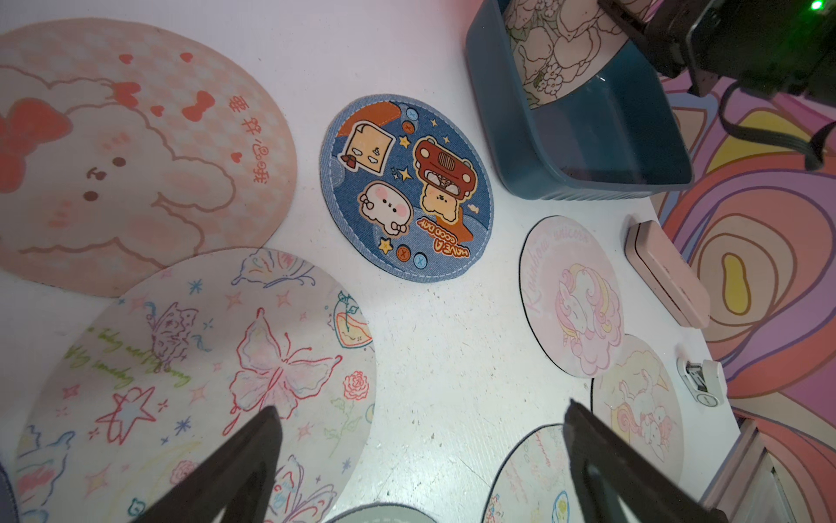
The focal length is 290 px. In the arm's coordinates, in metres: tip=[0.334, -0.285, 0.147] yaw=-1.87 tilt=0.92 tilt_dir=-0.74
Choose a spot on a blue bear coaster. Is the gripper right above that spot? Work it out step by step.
Blue bear coaster: pixel (407, 193)
Where the gripper would land: (327, 392)
Gap right in the picture ≈ 0.057 m
Gap up in the picture ≈ 0.159 m
Picture right, in the arm's axes = (cos(yaw), sin(yaw)) = (cos(-1.87), sin(-1.87)) = (-0.295, -0.956)
Picture up, in the arm's axes = (-sin(yaw), cos(yaw)) = (0.956, -0.295)
Move = gap right × picture right + gap up × picture up = 0.057 × (-0.295, -0.956) + 0.159 × (0.956, -0.295) = (0.135, -0.101) m
New position = tip + move = (0.334, -0.285) + (0.135, -0.101) = (0.469, -0.386) m
Length of the move = √(0.135² + (-0.101)²) = 0.169 m
Lined up (within 0.02 m)? 0.169 ≥ 0.02, so no
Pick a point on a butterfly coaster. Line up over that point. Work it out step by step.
Butterfly coaster: pixel (239, 333)
Where the gripper would land: (327, 392)
Gap right in the picture ≈ -0.059 m
Gap up in the picture ≈ 0.035 m
Picture right, in the arm's axes = (cos(yaw), sin(yaw)) = (cos(-1.87), sin(-1.87)) = (-0.295, -0.956)
Picture up, in the arm's axes = (-sin(yaw), cos(yaw)) = (0.956, -0.295)
Move = gap right × picture right + gap up × picture up = -0.059 × (-0.295, -0.956) + 0.035 × (0.956, -0.295) = (0.051, 0.046) m
New position = tip + move = (0.334, -0.285) + (0.051, 0.046) = (0.385, -0.239) m
Length of the move = √(0.051² + 0.046²) = 0.069 m
Lined up before the move (within 0.02 m)? 0.069 ≥ 0.02, so no
